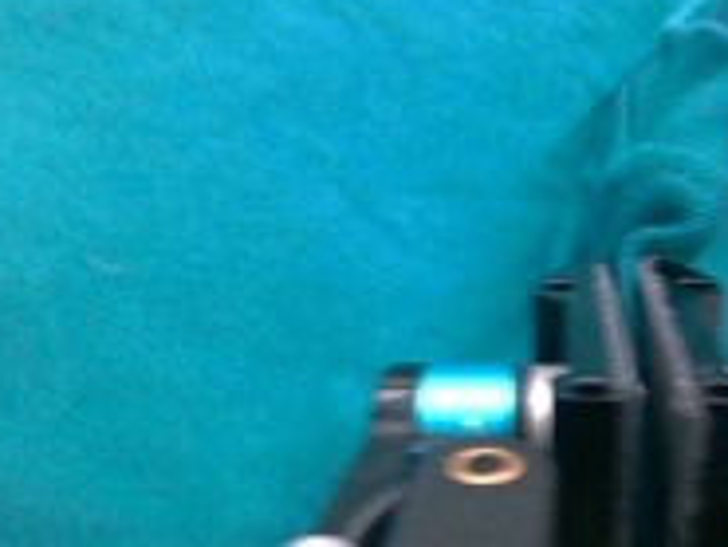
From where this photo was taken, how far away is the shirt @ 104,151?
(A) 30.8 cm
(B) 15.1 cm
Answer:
B
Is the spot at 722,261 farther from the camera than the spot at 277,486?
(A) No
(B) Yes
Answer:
B
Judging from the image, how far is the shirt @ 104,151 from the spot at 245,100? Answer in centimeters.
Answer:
2.6 cm
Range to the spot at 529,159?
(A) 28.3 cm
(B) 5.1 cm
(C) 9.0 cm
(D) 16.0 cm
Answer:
D
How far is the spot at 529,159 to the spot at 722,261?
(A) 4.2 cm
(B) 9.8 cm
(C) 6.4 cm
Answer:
A
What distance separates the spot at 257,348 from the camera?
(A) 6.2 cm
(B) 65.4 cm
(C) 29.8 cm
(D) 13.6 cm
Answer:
D
